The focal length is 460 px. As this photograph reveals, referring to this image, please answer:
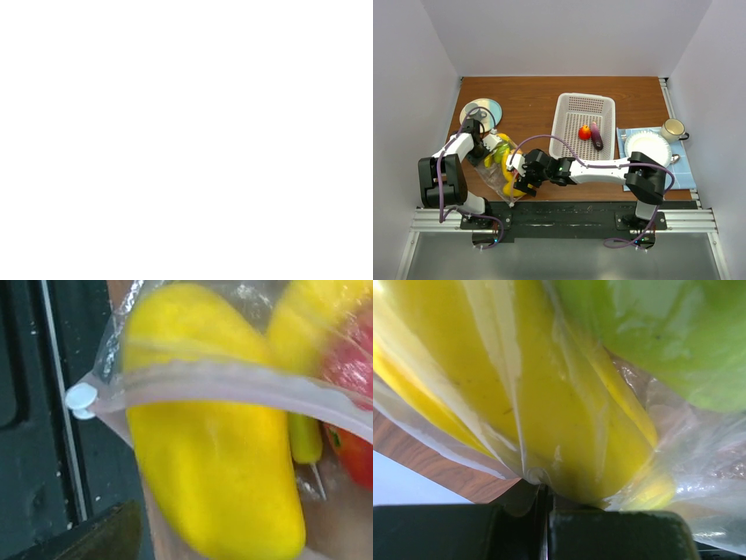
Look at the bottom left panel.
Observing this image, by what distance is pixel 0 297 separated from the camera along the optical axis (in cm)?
23.6

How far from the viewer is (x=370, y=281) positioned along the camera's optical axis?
6.78 inches

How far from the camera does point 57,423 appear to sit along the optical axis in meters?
0.237

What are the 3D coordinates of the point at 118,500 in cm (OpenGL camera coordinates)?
(-3.3, -4.0, -23.0)

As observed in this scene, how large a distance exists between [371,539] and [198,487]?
9.4 centimetres

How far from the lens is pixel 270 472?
17.1cm

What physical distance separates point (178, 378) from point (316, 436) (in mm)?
70

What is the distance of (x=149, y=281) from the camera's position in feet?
0.755

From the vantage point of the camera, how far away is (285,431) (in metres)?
0.178

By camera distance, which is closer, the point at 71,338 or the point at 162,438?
the point at 162,438

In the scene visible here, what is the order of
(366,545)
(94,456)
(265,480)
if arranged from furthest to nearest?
(94,456)
(366,545)
(265,480)

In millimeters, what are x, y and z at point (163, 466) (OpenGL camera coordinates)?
(-9, -19, -184)

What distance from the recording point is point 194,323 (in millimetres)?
176

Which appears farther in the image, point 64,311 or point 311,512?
point 64,311

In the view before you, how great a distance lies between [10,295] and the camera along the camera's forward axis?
0.787 feet

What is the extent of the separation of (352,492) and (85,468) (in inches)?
5.19

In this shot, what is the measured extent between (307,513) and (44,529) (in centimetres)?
12.8

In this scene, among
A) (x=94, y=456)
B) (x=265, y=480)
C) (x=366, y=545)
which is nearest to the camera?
(x=265, y=480)

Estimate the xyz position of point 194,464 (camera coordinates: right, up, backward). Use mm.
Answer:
(4, -17, -177)

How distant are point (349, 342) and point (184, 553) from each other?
0.126 m

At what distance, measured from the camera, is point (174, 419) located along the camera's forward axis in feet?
0.584

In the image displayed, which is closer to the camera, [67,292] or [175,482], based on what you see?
[175,482]
